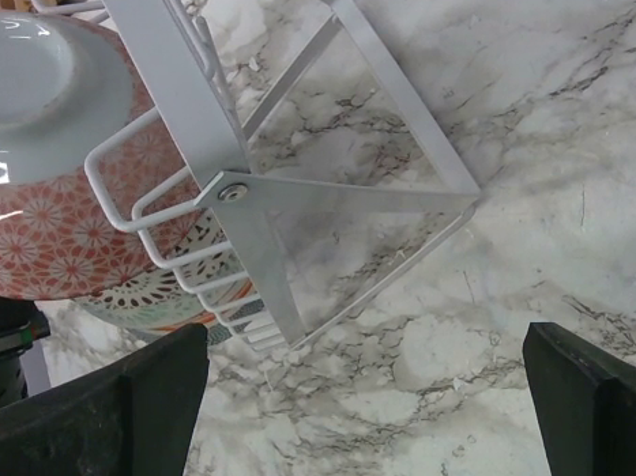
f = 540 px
If the hand keeps moving straight where it points, how far until the fingertips are level with the red star-patterned bowl located at [44, 86]? Answer in millimeters. Return JSON. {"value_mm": 77}
Need to know: does aligning with the rack located at [168, 44] require a leftward move of the jaws? Return JSON. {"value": true}
From the fingertips, how far forward (along the gripper axis) is the rack located at [168, 44]? Answer in millimeters. Return JSON. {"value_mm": 47}
distance left right from fingers to the red star-patterned bowl located at [44, 86]? Answer in millimeters. Return JSON. Positive means right. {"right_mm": -106}
